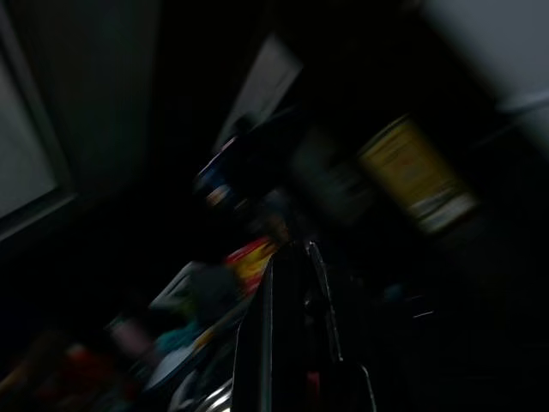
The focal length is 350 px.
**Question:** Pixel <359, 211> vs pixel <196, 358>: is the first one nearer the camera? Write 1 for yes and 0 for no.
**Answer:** 1

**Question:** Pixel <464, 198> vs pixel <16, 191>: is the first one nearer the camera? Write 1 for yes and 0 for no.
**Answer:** 1

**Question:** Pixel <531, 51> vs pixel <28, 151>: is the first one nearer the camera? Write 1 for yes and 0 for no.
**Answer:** 1

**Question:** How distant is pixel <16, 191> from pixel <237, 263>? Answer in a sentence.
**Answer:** They're about 72.4 centimetres apart.

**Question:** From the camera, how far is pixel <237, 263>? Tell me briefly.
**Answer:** Close to 83.9 centimetres.

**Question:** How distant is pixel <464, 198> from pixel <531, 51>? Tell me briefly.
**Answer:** Estimated: 25.2 centimetres.

